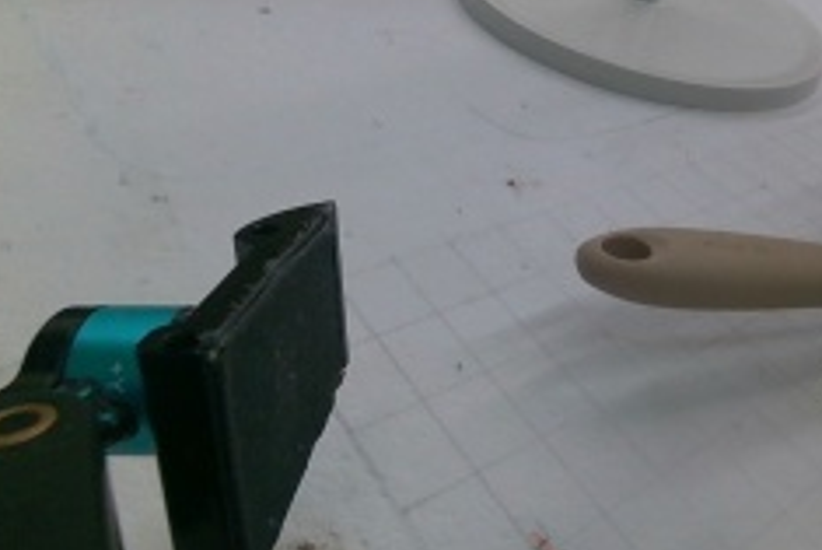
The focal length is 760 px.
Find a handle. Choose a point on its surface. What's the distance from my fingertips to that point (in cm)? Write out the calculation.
Where the fingertips would meet: at (586, 267), depth ~ 11.4 cm
Handle: at (673, 267), depth ~ 19.5 cm
Forward = object depth - fingertip depth = 19.5 - 11.4 = 8.1 cm
Right of the fingertips ~ 2.9 cm
Down from the fingertips ~ 0.6 cm
Total distance = sqrt(forward**2 + right**2 + down**2) = sqrt(8.1**2 + 2.9**2 + 0.6**2) = 8.6 cm
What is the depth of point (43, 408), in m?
0.065
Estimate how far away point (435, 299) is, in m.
0.219
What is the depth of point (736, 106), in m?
0.355
